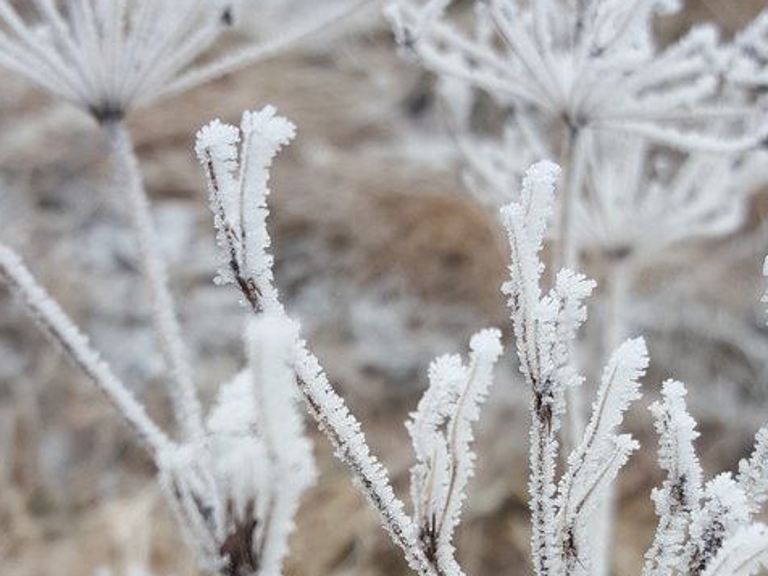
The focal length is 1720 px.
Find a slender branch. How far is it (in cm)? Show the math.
Pixel: (155, 283)
Opposite edges: (115, 125), (196, 436)
Size in pixels = √((196 − 115)² + (436 − 125)²) = 321 px
Actual size ≈ 4.5 cm
Depth = focal length × actual size ÷ size in pixels = 1720 × 4.5 ÷ 321 = 24.1 cm
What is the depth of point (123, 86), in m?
0.25
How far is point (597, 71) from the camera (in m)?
0.25
